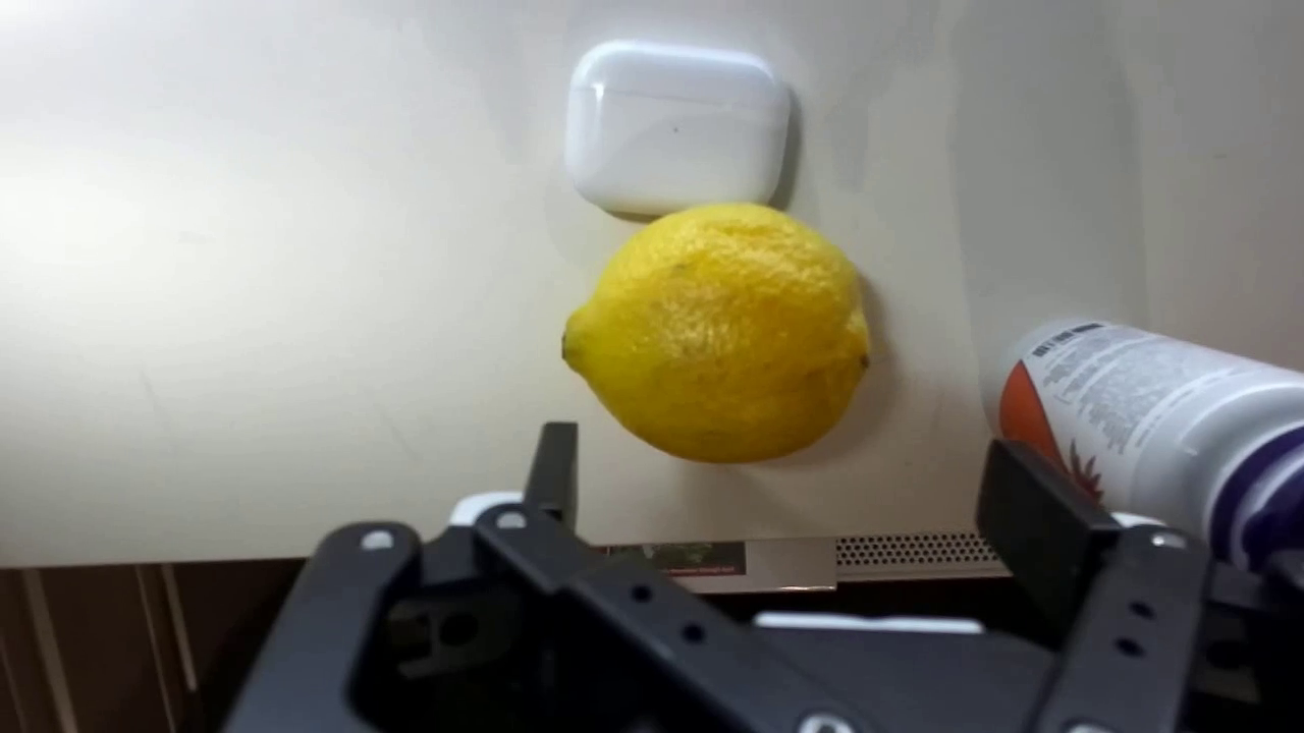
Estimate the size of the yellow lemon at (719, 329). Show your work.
True span ~ 6.7 cm
Edges: (615, 255), (840, 415)
Apparent span = sqrt((840 - 615)**2 + (415 - 255)**2) = 276 px
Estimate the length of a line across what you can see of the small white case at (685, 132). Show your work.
True span ~ 5.9 cm
Edges: (567, 120), (784, 143)
Apparent span = sqrt((784 - 567)**2 + (143 - 120)**2) = 218 px
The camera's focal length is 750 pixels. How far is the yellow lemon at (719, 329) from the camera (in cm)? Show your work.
Distance = focal length * true span / apparent span = 750 * 6.7 / 276 = 18.2 cm
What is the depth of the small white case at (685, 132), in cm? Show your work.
Distance = focal length * true span / apparent span = 750 * 5.9 / 218 = 20.3 cm
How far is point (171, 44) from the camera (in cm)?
21.3
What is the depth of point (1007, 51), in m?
0.209
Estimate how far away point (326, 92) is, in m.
0.215
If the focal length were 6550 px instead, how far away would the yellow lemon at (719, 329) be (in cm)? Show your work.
Distance = focal length * true span / apparent span = 6550 * 6.7 / 276 = 159.0 cm
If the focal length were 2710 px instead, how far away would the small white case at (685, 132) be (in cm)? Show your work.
Distance = focal length * true span / apparent span = 2710 * 5.9 / 218 = 73.3 cm
